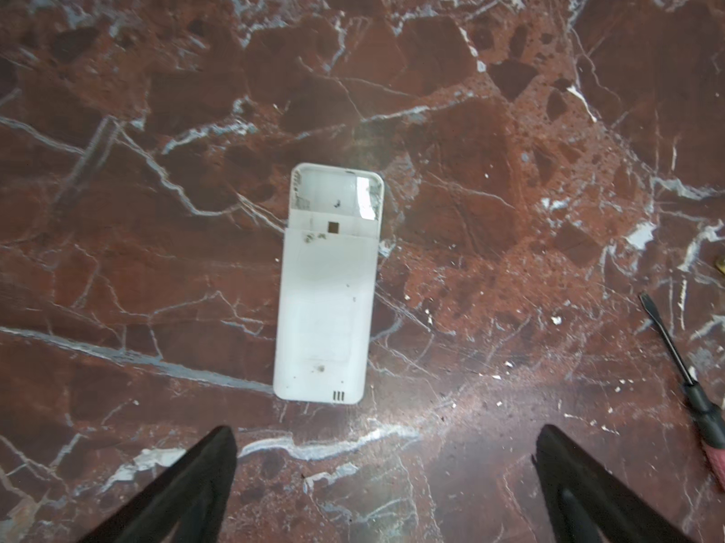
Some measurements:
[request] From this vantage point, how far off is the point at column 213, row 369?
[A] 299 millimetres
[B] 196 millimetres
[C] 455 millimetres
[reply] B
[request] depth of the point at column 699, row 267
[A] 101 millimetres
[B] 192 millimetres
[reply] B
[request] Compute the depth of the point at column 339, row 71 in camera coordinates.
[A] 426 millimetres
[B] 280 millimetres
[C] 184 millimetres
[reply] C
[request] what is distance of the point at column 270, row 337 to the camera
[A] 195 millimetres
[B] 372 millimetres
[reply] A
[request] What's the z-distance of the point at column 97, row 233 from the camera?
[A] 191 millimetres
[B] 31 millimetres
[C] 57 millimetres
[D] 104 millimetres
[reply] A
